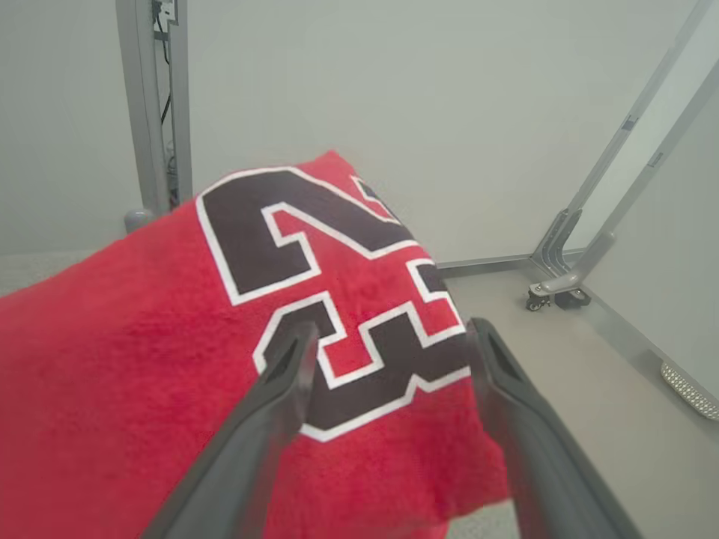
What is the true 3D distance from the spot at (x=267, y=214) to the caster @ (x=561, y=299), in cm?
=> About 110.5 centimeters apart.
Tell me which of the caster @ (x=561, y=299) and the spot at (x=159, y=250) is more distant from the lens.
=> My answer is the caster @ (x=561, y=299).
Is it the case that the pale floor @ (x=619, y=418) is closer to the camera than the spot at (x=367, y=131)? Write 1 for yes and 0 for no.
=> 0
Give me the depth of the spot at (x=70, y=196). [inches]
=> 19.9 inches from the camera.
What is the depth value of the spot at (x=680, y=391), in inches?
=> The spot at (x=680, y=391) sits about 33.2 inches away.
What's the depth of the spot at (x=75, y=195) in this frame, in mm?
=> Somewhere near 509 millimeters.
